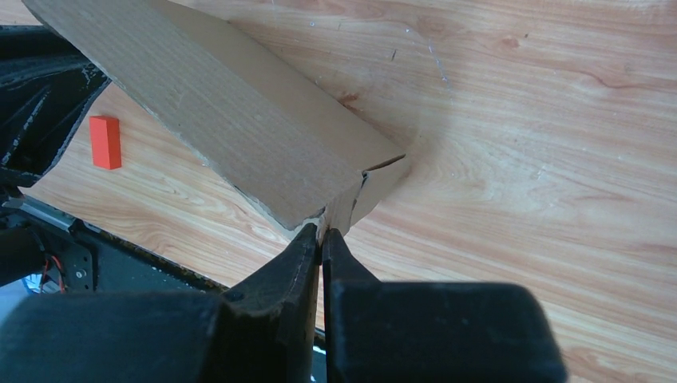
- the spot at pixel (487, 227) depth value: 239 millimeters
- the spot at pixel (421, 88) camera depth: 231 millimeters
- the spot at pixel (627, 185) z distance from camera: 204 millimeters
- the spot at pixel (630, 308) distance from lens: 220 millimeters
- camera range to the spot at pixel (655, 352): 222 millimeters
